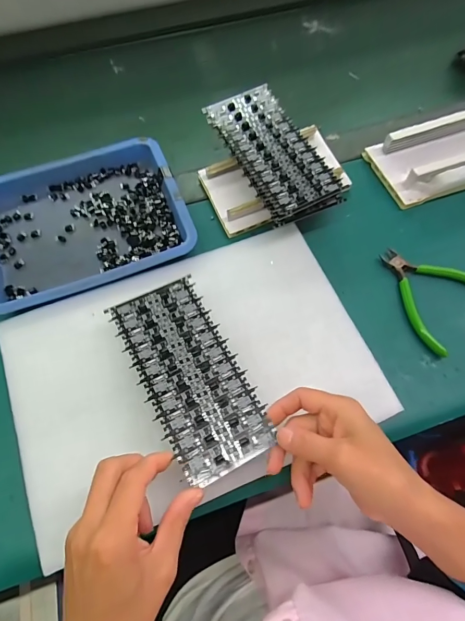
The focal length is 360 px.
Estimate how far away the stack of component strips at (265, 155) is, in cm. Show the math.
Endpoints: (238, 94), (315, 212)
True size ≈ 15.1 cm
Size in pixels = √((315 - 238)² + (212 - 94)²) = 141 px
Distance from the camera = focal length × true size / size in pixels = 360 × 15.1 / 141 = 38.6 cm
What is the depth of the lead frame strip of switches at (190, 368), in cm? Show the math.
Endpoints: (147, 293), (237, 468)
True size ≈ 15.9 cm
Size in pixels = √((237 - 147)² + (468 - 293)²) = 197 px
Distance from the camera = focal length × true size / size in pixels = 360 × 15.9 / 197 = 29.1 cm
